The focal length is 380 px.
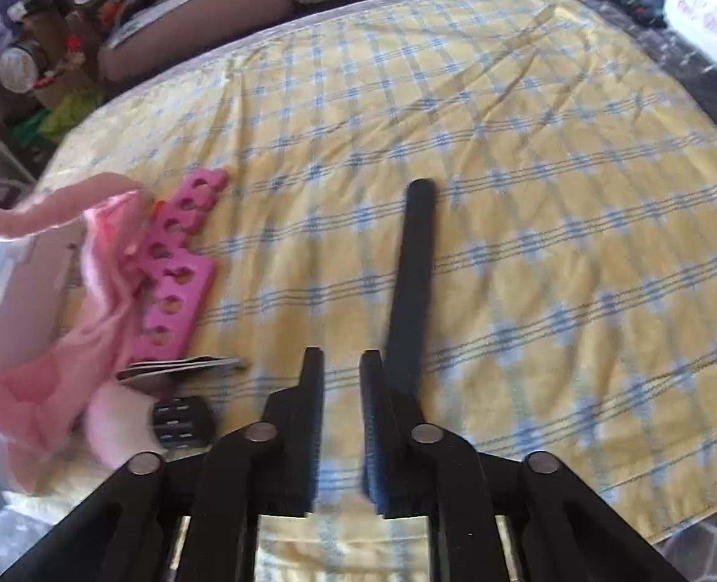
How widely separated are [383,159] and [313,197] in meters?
0.052

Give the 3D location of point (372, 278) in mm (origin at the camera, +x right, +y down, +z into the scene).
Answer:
(7, -6, 196)

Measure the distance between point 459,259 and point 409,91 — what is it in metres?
0.157

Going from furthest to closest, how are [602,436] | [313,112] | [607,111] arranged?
[313,112], [607,111], [602,436]

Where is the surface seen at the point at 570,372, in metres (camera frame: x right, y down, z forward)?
(0.094, 0.038, 0.148)

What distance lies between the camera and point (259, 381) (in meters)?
0.182

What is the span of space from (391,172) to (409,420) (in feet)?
0.583

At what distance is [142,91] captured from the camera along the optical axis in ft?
1.405

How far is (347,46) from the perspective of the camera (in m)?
0.325

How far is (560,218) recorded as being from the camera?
185mm

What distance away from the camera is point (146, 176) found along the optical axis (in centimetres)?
29.7

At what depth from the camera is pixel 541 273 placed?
17.4 centimetres

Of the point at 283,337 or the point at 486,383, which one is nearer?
the point at 486,383

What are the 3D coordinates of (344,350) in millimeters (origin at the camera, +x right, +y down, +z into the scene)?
(-6, 29, 181)

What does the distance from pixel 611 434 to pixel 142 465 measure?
16.9 cm

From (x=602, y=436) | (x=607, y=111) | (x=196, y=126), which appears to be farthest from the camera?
(x=196, y=126)

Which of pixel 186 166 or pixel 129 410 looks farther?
pixel 186 166

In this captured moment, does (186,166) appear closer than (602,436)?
No

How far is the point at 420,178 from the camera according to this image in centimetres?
22.1

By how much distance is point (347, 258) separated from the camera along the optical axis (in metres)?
0.206

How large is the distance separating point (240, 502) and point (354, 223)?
0.174m

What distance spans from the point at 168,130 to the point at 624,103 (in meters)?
0.418

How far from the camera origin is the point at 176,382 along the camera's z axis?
0.190 m
